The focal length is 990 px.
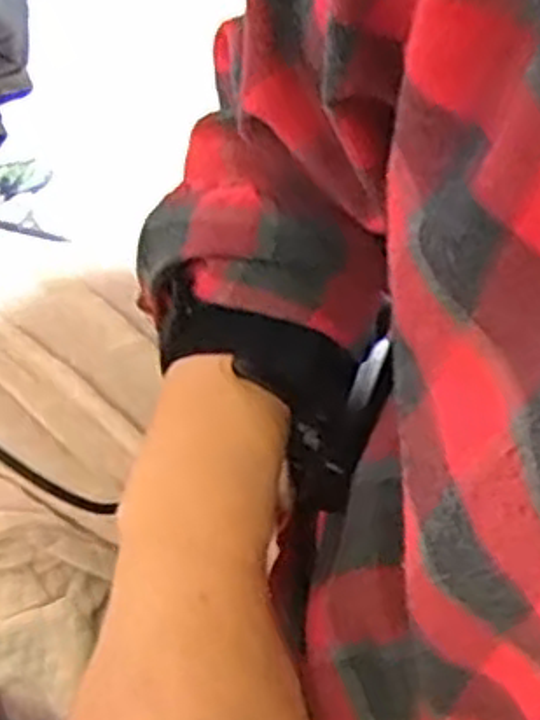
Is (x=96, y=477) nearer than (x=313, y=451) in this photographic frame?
No

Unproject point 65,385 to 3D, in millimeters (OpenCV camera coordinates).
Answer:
(-87, 11, 414)

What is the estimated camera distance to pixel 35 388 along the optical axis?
0.411 meters

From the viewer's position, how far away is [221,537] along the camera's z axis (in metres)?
0.331

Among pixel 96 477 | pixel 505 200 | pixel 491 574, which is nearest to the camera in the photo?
pixel 505 200

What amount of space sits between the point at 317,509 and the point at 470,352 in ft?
0.571

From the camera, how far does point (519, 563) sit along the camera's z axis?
227mm

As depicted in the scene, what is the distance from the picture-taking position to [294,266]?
0.359 metres

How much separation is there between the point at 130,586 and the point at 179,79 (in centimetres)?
63.1

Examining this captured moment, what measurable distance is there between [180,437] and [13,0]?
29.2 centimetres

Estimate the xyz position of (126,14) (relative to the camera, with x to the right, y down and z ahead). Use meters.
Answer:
(-0.117, -0.276, 0.803)

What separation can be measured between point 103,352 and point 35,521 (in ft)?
0.262

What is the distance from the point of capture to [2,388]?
0.408 metres

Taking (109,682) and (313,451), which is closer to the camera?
(109,682)

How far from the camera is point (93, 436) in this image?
416mm

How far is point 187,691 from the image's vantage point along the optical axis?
31.1 cm

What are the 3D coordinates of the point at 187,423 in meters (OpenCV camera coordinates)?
(-0.030, 0.023, 0.349)

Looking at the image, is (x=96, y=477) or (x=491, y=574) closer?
(x=491, y=574)

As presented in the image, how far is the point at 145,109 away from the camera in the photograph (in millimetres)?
868

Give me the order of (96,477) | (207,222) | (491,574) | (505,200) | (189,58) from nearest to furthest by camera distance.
(505,200)
(491,574)
(207,222)
(96,477)
(189,58)

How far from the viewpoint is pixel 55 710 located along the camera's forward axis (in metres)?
0.431

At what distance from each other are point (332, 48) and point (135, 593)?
18.0 cm

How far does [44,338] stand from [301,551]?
14.3 cm
